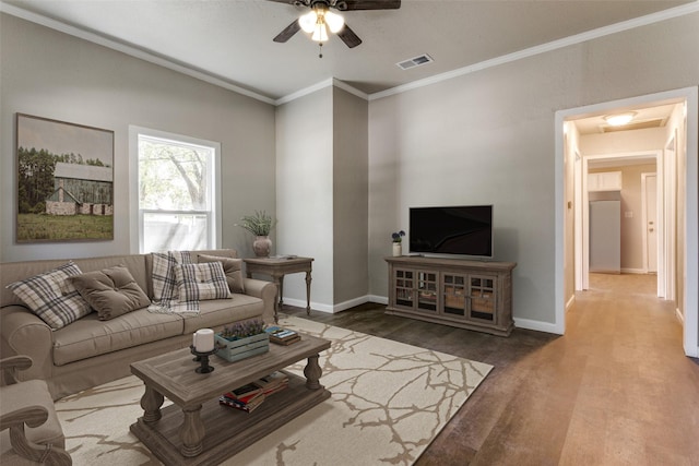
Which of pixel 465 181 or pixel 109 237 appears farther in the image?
pixel 465 181

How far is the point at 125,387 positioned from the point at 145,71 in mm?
3243

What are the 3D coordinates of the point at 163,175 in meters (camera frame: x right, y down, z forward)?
(-2.18, -0.68, 4.14)

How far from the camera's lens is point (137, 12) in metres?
3.12

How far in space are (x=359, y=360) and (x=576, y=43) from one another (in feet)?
12.3

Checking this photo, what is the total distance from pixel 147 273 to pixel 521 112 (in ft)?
14.0

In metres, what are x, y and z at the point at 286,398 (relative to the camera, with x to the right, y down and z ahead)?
(-0.39, 1.03, 2.19)

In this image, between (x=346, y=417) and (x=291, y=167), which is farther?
(x=291, y=167)

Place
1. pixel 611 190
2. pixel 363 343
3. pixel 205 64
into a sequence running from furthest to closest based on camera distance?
pixel 611 190
pixel 205 64
pixel 363 343

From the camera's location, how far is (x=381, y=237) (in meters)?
5.14

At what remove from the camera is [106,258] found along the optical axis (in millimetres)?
3258

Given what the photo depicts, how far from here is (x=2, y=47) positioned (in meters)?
2.97

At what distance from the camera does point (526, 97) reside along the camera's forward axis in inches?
152

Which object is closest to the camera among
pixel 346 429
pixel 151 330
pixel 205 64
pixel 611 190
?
pixel 346 429

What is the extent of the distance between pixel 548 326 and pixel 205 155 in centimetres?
452

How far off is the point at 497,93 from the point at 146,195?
13.7 feet

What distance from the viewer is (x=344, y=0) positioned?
8.64ft

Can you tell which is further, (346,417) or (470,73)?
(470,73)

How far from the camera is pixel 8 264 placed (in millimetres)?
2701

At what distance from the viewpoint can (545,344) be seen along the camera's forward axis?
11.2ft

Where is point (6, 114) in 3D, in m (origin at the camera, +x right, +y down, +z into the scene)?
(-2.91, -1.01, 2.99)

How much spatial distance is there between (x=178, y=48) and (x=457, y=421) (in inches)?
169

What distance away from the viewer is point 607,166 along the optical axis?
828cm
